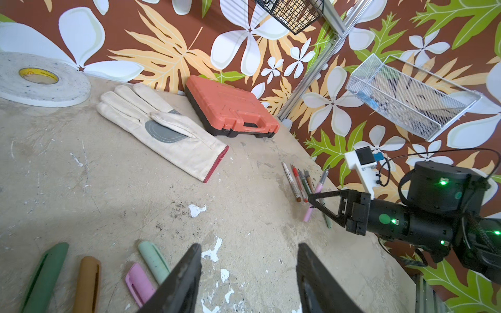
Input: What's the left-right, up-down, front-back correction to get the jaws on the pink pen cap at [138, 283]? (in meters) Positive means right and down and forward.
Output: -0.116, +0.106, +0.044
